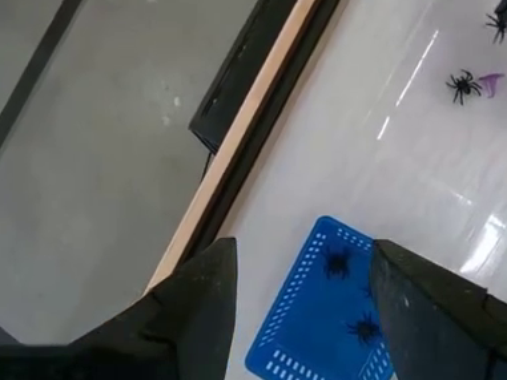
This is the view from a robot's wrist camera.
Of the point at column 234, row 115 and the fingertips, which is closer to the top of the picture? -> the point at column 234, row 115
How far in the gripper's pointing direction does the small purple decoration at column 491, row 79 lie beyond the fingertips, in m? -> ~0.328m
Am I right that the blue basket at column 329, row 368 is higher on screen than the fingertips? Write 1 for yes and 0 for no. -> 0
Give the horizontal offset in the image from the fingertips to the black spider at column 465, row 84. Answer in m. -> right: 0.183m
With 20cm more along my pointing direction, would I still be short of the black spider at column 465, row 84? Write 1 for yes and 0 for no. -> 1
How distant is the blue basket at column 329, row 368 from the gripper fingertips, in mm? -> ~347mm
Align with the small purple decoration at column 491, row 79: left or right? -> right
